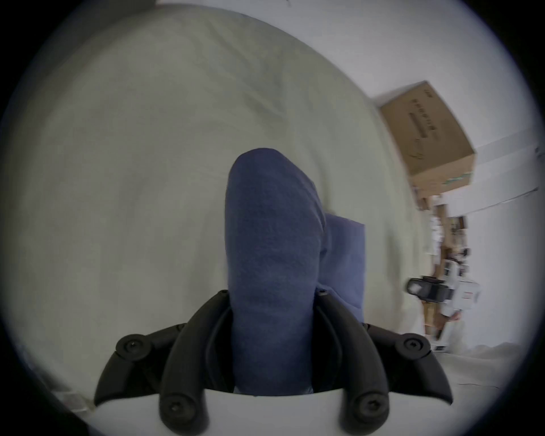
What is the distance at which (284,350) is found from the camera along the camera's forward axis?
0.220 feet

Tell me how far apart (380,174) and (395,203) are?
83 millimetres

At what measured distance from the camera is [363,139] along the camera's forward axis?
10.56 inches

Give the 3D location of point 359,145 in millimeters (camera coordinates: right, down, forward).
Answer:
(158, -134, 248)

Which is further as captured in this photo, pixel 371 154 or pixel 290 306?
pixel 371 154

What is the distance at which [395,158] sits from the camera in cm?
40.4

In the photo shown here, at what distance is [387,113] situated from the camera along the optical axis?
0.756 metres

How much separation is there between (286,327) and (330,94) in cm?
36.8

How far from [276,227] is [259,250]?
0.045 ft

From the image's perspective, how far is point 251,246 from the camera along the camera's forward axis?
0.246 ft

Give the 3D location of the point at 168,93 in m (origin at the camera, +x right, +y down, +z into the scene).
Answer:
(-0.096, -0.115, 0.098)

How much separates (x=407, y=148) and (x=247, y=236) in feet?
3.833

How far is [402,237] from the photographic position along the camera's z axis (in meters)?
0.283

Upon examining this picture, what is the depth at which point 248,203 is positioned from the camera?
0.075 metres

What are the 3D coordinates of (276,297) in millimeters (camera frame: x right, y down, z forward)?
(2, 38, 73)

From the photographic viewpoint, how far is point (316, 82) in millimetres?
234

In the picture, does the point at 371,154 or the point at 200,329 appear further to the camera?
the point at 371,154

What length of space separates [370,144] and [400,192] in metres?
0.162

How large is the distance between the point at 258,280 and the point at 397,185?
0.444 metres

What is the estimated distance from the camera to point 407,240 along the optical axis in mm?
301
